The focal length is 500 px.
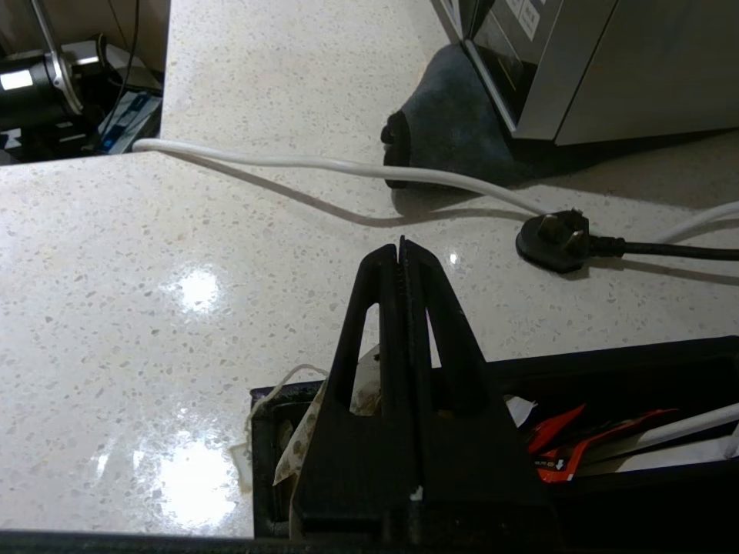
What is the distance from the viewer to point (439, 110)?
0.310 meters

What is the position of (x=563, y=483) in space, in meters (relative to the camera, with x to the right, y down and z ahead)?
(0.058, 0.062, 0.149)

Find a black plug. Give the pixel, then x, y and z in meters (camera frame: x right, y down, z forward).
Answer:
(555, 239), at (0.106, -0.021, 0.288)

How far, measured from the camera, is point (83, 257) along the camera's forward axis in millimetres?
287

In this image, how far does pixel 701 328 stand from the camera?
28.5 cm

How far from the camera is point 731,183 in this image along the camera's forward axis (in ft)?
1.129

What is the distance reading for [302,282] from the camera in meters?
0.277

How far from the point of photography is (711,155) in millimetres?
356

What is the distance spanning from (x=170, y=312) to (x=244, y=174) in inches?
4.28

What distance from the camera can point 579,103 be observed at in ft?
0.947

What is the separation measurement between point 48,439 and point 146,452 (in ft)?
0.159

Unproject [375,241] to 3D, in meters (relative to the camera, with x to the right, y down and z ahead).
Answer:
(0.003, -0.021, 0.296)

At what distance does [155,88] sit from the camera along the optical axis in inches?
49.54

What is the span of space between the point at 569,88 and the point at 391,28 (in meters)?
0.203

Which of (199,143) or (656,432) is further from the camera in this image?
(199,143)

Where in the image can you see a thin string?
(276,388)

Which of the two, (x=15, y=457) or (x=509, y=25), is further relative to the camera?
(x=509, y=25)

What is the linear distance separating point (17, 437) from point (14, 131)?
115.8 centimetres
